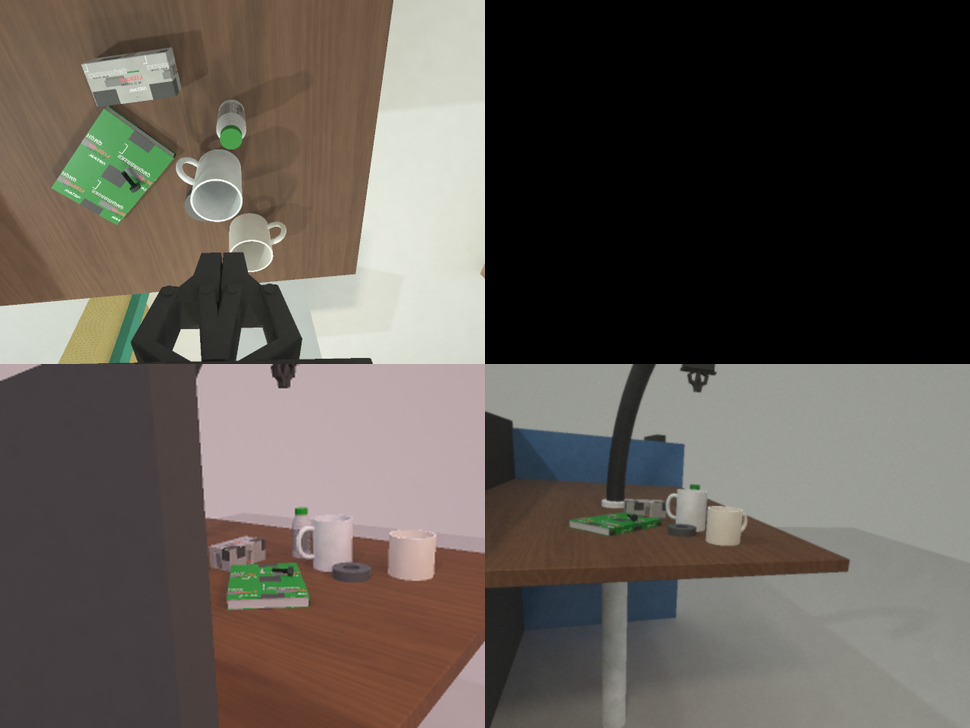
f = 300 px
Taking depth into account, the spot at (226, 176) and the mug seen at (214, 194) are 10.0 cm apart.
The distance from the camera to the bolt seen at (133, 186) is 52.2 cm.
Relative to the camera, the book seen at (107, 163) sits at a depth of 51.2 cm.
